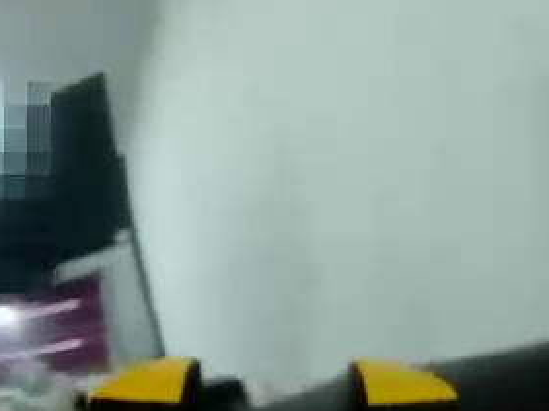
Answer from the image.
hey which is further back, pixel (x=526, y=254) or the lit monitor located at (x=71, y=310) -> lit monitor located at (x=71, y=310)
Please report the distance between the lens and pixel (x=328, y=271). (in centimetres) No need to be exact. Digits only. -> 86
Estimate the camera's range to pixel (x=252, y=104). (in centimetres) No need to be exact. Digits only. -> 102
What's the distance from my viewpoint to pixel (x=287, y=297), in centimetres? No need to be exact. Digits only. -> 101
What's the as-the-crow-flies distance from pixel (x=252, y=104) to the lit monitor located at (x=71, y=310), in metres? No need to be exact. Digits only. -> 0.65
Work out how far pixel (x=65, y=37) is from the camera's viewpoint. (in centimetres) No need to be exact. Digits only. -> 157
